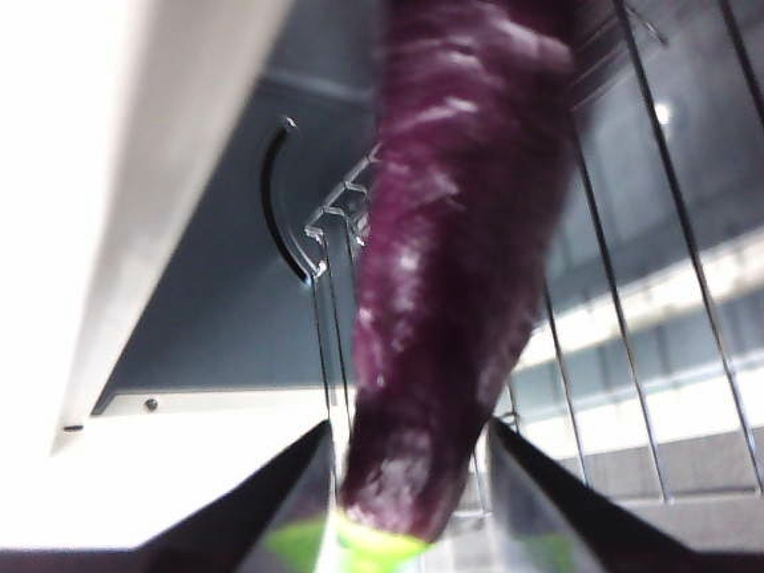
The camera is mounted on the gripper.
side offset from the gripper to the eggplant at column 473, row 138	1.2 cm to the right
the eggplant at column 473, row 138 forward distance from tips along the approach axis	0.6 cm
the eggplant at column 473, row 138 up/down offset (gripper frame)	6.3 cm up
